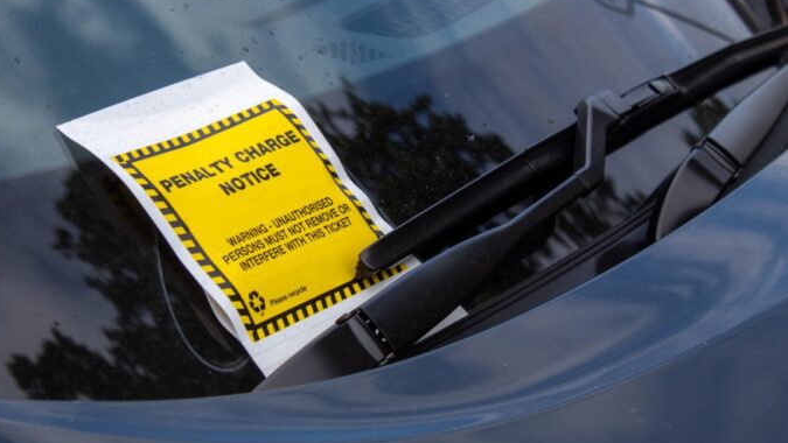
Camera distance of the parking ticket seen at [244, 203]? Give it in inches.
About 41 in from the camera.
